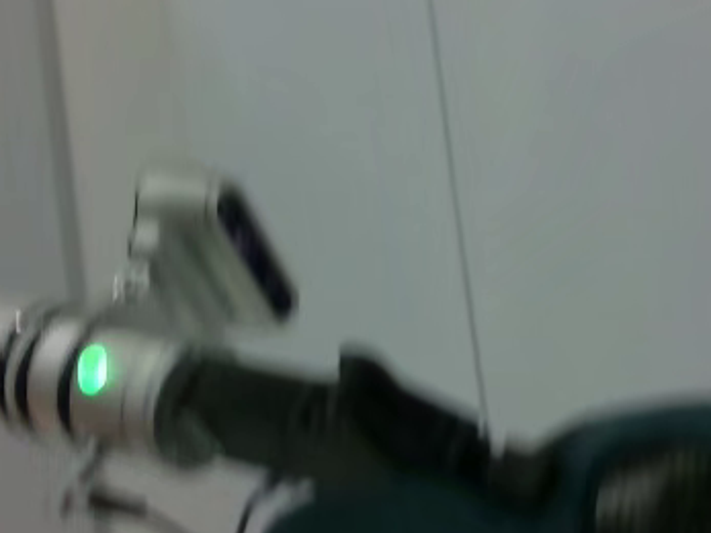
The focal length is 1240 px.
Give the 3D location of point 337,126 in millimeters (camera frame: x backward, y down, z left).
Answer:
(-942, -107, 14)

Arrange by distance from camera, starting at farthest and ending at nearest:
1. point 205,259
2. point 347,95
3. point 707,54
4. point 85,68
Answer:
point 85,68
point 347,95
point 707,54
point 205,259

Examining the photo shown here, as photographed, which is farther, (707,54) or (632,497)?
(707,54)

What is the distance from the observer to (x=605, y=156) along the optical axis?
0.700 m

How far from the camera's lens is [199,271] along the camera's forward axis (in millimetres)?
497

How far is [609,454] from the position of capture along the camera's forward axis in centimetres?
39.0

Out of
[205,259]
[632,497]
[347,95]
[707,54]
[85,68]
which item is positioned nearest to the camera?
[632,497]

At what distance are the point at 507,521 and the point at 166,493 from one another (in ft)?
3.158

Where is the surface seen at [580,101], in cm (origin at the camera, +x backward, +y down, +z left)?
(-71.4, -9.5, -13.0)

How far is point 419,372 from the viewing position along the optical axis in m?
0.874

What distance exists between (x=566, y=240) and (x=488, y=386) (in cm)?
12.6

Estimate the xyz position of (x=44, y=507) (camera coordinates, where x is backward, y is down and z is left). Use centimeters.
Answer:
(-147.2, 28.6, 36.9)

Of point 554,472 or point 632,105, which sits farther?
point 632,105

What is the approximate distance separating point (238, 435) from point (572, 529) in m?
0.128

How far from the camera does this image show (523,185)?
0.762 m

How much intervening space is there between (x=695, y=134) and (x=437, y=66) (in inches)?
9.10

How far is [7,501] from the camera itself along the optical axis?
1.454m

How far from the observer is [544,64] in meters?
0.738

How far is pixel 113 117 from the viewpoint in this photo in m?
1.328

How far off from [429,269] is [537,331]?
4.63 inches

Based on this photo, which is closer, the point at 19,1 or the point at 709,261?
the point at 709,261

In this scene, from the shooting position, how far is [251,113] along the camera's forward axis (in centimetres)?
105.7

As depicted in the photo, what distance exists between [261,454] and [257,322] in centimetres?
8.8
